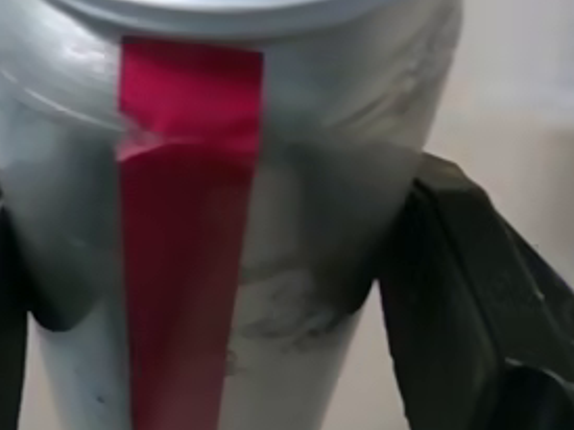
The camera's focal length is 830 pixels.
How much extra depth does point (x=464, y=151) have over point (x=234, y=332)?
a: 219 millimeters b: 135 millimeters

b: 135 millimeters

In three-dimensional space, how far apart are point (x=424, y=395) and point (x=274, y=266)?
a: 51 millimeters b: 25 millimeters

b: 25 millimeters

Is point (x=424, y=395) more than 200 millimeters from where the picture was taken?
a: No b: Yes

a: No

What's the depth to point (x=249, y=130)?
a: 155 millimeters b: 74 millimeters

b: 74 millimeters

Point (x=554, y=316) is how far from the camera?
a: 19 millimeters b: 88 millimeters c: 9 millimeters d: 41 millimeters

b: 88 millimeters

